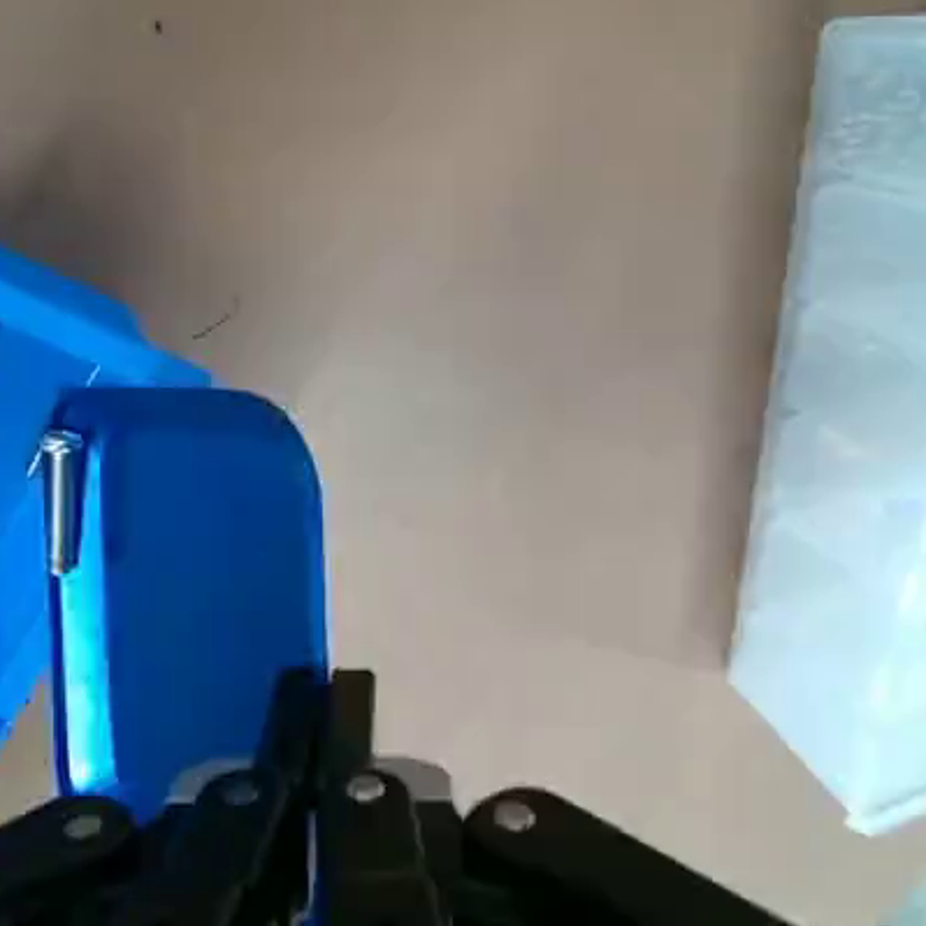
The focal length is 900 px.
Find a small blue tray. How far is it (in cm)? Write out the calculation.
Pixel: (179, 574)
Opposite edges: (49, 603), (323, 603)
Apparent size = 323 − 49 = 274 px
Actual size ≈ 4.6 cm
Distance = focal length × actual size ÷ apparent size = 900 × 4.6 ÷ 274 = 15.1 cm
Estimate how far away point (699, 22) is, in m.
0.34
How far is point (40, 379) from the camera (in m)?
0.30
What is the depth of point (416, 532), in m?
0.39
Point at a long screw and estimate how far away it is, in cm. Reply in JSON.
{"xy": [59, 502], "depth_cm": 14.7}
